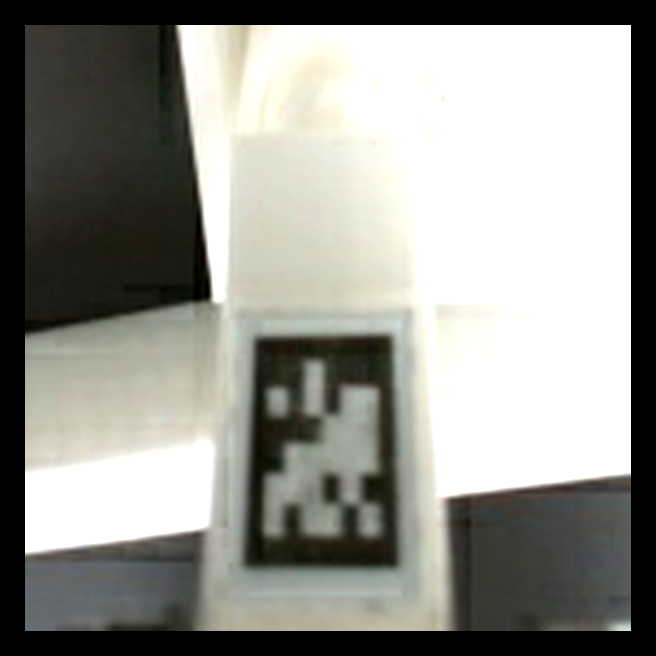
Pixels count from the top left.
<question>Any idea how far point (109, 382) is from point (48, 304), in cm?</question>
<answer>2.6 cm</answer>
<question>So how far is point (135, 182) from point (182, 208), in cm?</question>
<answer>1.2 cm</answer>
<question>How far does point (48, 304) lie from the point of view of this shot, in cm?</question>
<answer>19.3 cm</answer>
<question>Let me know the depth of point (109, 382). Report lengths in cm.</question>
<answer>18.3 cm</answer>
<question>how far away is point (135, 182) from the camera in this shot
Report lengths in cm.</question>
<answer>17.4 cm</answer>
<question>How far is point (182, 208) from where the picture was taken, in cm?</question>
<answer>17.6 cm</answer>
